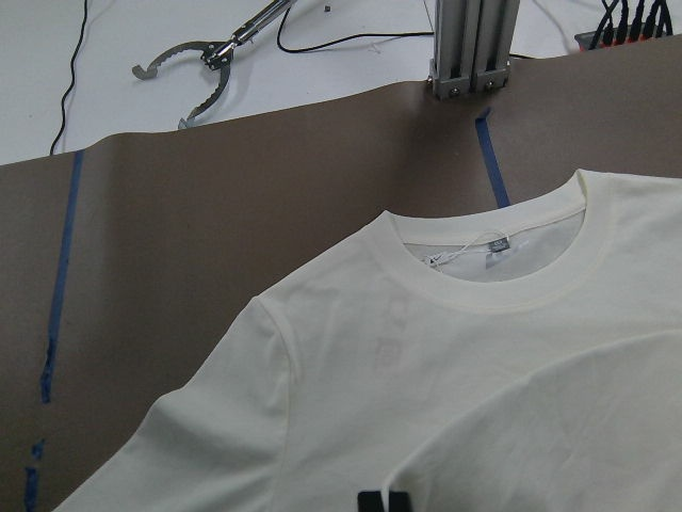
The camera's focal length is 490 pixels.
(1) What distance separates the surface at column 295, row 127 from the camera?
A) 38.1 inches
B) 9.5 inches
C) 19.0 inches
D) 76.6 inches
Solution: C)
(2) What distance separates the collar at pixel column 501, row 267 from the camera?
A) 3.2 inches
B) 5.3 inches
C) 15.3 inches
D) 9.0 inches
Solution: C)
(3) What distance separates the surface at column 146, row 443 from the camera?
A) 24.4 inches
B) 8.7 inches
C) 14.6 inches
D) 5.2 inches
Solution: C)
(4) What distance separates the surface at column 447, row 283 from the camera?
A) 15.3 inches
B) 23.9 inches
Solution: A)
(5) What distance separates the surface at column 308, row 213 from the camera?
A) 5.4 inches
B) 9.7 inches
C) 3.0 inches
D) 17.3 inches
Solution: D)
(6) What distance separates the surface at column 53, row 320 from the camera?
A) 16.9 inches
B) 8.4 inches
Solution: A)
